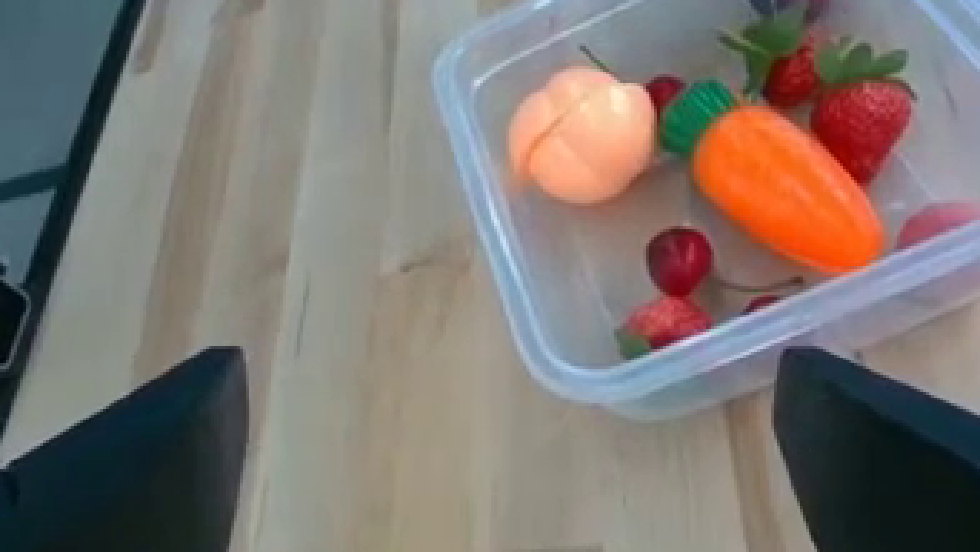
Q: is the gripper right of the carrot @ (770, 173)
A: no
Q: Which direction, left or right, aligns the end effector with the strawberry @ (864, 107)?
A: right
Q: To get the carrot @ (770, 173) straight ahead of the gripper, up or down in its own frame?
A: down
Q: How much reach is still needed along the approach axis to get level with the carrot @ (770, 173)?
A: 19.6 cm
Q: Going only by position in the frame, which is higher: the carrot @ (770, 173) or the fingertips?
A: the carrot @ (770, 173)
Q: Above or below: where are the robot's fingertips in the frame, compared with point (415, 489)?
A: above
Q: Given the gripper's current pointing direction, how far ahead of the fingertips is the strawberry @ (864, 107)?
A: 21.5 cm
